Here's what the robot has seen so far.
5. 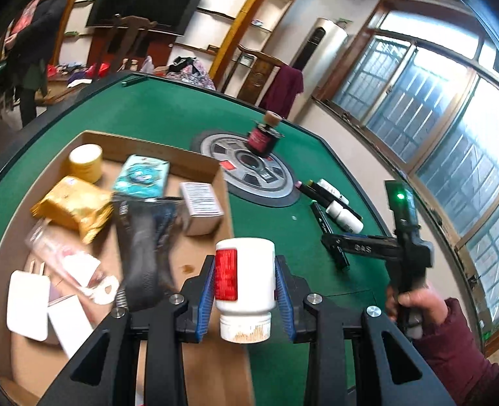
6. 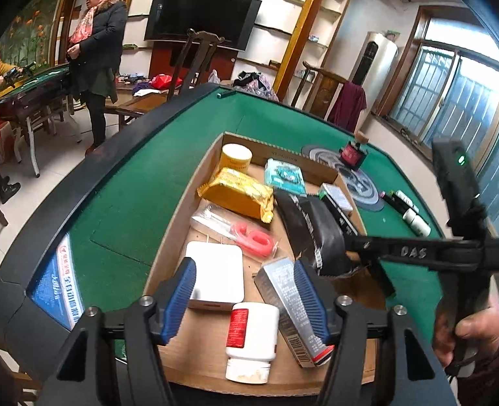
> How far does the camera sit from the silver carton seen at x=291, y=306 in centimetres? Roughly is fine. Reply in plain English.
Roughly 13 centimeters.
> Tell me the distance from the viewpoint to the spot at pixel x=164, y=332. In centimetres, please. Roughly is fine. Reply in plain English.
Somewhere near 6 centimeters.
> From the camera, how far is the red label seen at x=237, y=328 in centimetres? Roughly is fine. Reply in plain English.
Roughly 11 centimeters from the viewpoint.
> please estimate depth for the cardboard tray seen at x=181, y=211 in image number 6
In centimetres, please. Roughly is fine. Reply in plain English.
That's 17 centimeters.
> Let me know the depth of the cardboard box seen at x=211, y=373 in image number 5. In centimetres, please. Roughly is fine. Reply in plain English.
The cardboard box seen at x=211, y=373 in image number 5 sits about 11 centimeters away.
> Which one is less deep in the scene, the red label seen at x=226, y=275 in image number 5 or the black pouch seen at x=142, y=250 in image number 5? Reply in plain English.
Pretty sure it's the red label.
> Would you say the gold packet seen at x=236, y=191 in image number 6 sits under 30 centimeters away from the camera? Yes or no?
Yes
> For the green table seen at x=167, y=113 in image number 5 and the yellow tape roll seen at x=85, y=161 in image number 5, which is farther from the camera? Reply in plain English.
the green table
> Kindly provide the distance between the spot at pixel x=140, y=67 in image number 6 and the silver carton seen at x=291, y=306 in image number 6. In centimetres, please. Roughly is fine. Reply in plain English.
Just about 289 centimeters.
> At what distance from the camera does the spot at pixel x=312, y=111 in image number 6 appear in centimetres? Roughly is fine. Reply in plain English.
That's 128 centimeters.
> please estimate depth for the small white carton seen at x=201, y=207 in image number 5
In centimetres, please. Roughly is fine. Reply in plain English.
The camera is 19 centimeters from the small white carton seen at x=201, y=207 in image number 5.
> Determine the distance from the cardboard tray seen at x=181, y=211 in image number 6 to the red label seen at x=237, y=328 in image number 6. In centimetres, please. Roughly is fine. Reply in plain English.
Close to 11 centimeters.
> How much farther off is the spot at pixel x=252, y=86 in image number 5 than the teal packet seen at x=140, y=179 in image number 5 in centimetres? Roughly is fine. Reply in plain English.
The spot at pixel x=252, y=86 in image number 5 sits 98 centimeters further back.
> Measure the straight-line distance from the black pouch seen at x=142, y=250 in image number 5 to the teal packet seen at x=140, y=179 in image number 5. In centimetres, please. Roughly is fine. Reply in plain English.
Roughly 10 centimeters in a straight line.
